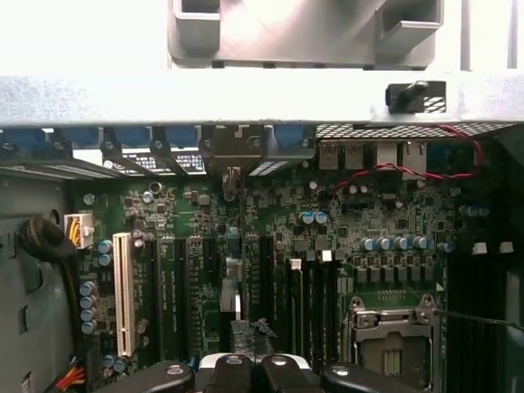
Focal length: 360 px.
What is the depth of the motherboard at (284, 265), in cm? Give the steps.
Real span ≈ 27.3 cm
Opposite edges: (81, 260), (446, 269)
Span in the image = sqrt((446 - 81)^2 + (269 - 260)^2) = 365 px
Distance from the camera = focal length * real span / span in the image = 360 * 27.3 / 365 = 26.9 cm
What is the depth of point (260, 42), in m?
0.27
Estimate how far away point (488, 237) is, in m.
0.27
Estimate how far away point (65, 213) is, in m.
0.25
